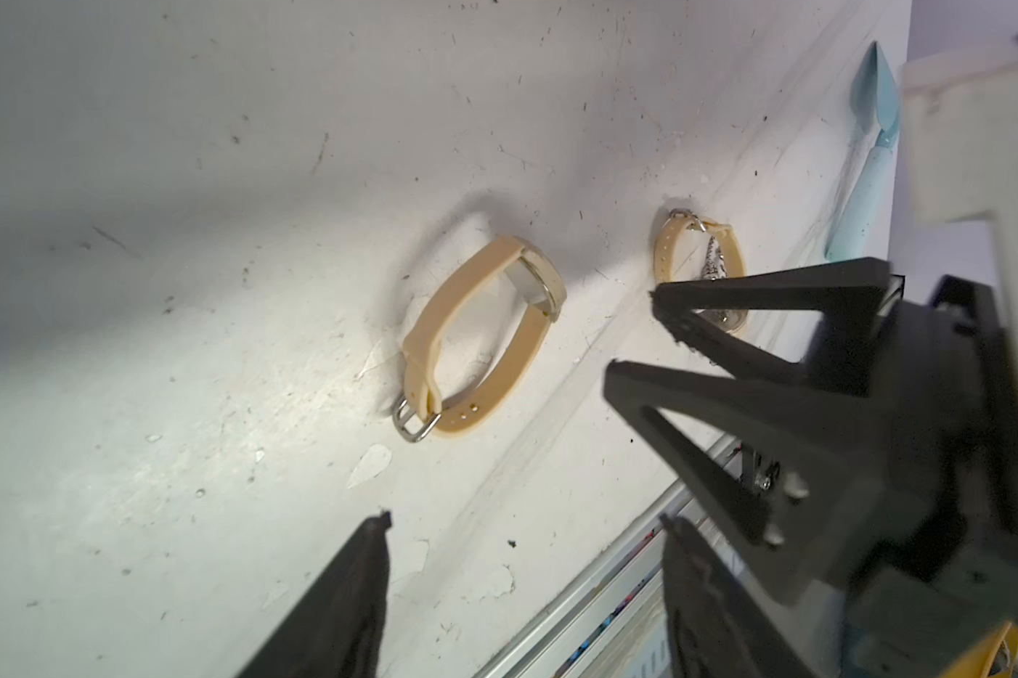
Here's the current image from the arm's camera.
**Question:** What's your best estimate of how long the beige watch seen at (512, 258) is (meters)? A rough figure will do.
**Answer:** Roughly 0.08 meters

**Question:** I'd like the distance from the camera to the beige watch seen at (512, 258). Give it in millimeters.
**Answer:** Roughly 173 millimeters

